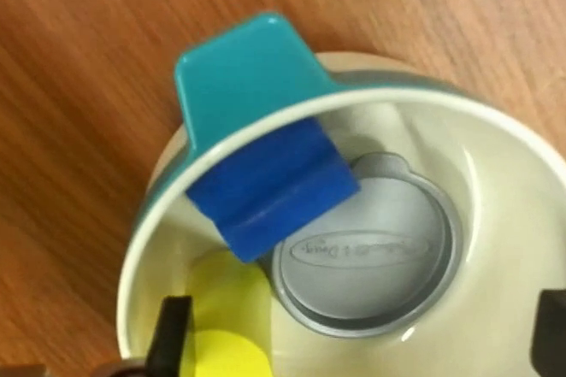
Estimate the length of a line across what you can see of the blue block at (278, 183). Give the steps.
Real size ≈ 3.6 cm
Edge pixels: (215, 226), (334, 146)
Size in pixels = √((334 - 215)² + (226 - 146)²) = 143 px
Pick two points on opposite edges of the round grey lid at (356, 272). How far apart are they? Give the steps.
Real size ≈ 6.2 cm
Edge pixels: (307, 326), (436, 187)
Size in pixels = √((436 - 307)² + (326 - 187)²) = 190 px
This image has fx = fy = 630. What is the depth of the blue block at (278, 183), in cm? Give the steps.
Depth = focal length · real size / size in pixels = 630 · 3.6 / 143 = 15.9 cm
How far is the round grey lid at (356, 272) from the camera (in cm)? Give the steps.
Depth = focal length · real size / size in pixels = 630 · 6.2 / 190 = 20.6 cm
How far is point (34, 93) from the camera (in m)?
0.191
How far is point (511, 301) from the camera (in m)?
0.191
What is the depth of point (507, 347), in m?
0.190
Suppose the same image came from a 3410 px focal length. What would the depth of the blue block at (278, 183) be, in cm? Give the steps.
Depth = focal length · real size / size in pixels = 3410 · 3.6 / 143 = 85.8 cm
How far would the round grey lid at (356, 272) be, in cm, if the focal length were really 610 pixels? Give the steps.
Depth = focal length · real size / size in pixels = 610 · 6.2 / 190 = 19.9 cm
